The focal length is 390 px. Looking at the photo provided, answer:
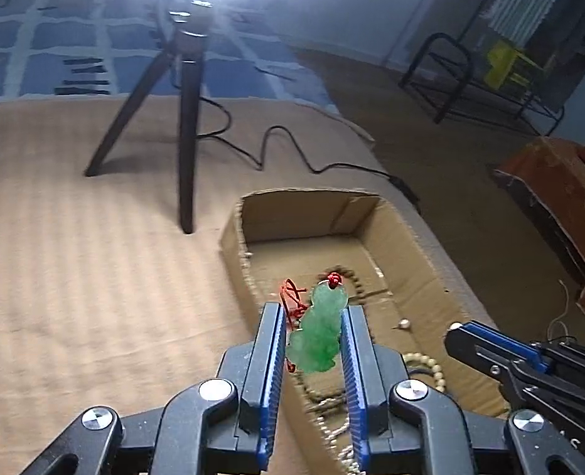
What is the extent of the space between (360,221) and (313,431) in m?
0.24

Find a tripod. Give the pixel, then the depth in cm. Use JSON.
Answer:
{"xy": [184, 117], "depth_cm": 30.7}

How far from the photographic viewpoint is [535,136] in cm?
250.0

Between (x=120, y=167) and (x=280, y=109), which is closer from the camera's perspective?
(x=120, y=167)

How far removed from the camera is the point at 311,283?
354mm

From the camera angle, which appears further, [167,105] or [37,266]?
[167,105]

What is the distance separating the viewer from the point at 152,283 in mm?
303

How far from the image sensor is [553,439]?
0.06 meters

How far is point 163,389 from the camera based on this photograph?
249 mm

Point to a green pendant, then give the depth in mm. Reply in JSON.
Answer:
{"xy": [319, 334], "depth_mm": 120}

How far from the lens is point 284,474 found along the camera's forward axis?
0.24 metres

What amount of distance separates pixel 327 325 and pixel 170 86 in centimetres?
51.0

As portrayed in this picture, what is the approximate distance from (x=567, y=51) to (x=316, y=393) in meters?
2.27

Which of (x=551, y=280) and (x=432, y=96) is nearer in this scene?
(x=551, y=280)

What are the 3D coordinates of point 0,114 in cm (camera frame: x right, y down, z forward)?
(-34.2, -13.6, 33.9)

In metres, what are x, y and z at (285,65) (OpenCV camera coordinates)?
(-0.017, -0.341, 0.717)

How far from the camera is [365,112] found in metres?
1.50

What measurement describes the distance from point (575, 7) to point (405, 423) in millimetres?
2366

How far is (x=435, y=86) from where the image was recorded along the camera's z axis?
2103mm
